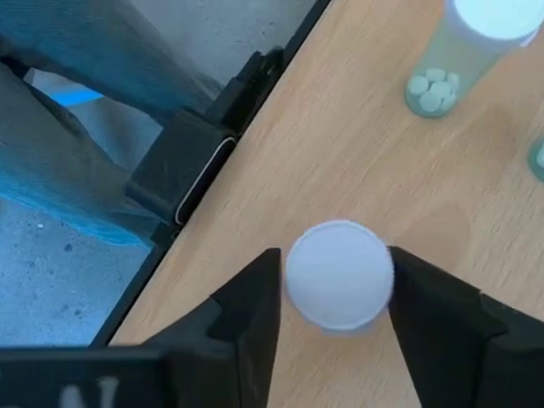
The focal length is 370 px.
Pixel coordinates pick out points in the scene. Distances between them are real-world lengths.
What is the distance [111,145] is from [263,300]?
1035 mm

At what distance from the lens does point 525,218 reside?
5.60 inches

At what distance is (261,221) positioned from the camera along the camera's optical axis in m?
0.154

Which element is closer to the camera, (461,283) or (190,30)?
(461,283)

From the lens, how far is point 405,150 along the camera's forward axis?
153 millimetres

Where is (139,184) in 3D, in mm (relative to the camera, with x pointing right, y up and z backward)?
(-53, 8, -152)

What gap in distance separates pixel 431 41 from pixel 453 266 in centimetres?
8.7

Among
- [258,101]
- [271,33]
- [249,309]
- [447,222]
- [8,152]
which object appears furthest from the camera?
[271,33]

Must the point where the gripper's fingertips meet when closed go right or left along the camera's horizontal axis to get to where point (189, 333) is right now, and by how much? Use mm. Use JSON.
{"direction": "left", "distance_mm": 33}

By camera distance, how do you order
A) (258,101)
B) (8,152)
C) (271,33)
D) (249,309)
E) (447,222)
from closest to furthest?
(249,309) → (447,222) → (258,101) → (8,152) → (271,33)

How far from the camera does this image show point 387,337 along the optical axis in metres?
0.141

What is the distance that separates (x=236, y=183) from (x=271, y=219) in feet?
0.071

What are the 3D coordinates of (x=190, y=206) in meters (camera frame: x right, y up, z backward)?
(-0.033, -0.001, -0.155)

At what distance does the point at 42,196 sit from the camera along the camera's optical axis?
0.543 m

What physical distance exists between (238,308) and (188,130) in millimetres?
103

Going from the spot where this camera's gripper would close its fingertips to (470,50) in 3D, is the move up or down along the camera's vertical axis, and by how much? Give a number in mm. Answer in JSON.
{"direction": "up", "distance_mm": 63}

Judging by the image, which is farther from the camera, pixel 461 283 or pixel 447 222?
pixel 447 222

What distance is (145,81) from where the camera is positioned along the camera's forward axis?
1.869 ft

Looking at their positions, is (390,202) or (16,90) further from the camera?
(16,90)

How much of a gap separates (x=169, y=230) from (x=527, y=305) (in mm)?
150

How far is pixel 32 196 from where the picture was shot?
21.24 inches

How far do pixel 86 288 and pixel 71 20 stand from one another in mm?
735

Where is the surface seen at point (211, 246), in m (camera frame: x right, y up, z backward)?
(-0.025, -0.018, -0.155)

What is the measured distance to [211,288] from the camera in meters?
0.152

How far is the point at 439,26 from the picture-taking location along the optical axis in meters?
0.112

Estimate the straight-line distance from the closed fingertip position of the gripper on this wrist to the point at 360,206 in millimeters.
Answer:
49

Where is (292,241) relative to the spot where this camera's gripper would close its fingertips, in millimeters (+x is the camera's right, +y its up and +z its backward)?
(-11, 3, -44)
